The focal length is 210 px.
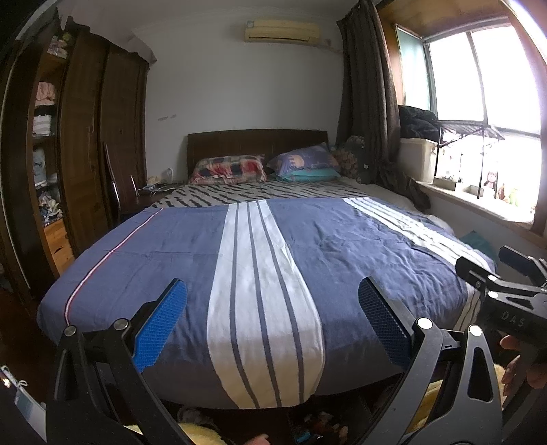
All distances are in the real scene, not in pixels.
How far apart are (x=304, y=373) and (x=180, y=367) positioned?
227mm

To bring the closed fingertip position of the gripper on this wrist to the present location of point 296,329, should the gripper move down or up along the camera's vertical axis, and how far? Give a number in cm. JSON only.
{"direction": "down", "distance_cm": 14.9}

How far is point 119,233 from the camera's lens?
27.18 inches

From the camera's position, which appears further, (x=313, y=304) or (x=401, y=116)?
(x=401, y=116)

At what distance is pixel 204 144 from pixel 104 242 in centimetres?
159.0

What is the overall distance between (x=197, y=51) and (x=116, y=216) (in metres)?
1.911

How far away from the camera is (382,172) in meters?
1.516

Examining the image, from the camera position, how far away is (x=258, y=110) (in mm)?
1971

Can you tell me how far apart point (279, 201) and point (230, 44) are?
1.988 metres

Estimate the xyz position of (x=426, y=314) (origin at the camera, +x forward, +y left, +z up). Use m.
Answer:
(0.335, -0.330, -0.203)

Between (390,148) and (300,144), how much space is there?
930 mm

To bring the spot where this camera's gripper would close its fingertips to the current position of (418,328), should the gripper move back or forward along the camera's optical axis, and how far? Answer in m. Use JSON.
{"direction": "back", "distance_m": 0.071}

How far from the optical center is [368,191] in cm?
144.1

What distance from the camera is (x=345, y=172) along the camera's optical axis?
1.867 metres

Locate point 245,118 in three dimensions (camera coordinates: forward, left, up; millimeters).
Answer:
(1986, 287, 1062)

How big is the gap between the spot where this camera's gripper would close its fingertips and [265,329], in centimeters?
24.5

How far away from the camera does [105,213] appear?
1348mm

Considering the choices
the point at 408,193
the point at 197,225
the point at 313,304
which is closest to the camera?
the point at 313,304

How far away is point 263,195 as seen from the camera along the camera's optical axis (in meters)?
1.292

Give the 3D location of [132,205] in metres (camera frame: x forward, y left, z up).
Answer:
(1.530, 1.226, 0.135)

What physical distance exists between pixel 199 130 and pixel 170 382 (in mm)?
2180

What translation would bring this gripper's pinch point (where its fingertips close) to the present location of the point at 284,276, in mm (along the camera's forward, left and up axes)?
(334, -25, -89)

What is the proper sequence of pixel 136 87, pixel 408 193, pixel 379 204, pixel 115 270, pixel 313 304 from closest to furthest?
pixel 313 304 < pixel 115 270 < pixel 379 204 < pixel 408 193 < pixel 136 87

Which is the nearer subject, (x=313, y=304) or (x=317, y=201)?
(x=313, y=304)

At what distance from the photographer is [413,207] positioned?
1149mm

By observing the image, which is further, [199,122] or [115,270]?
[199,122]

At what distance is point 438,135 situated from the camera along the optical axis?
1.152 metres
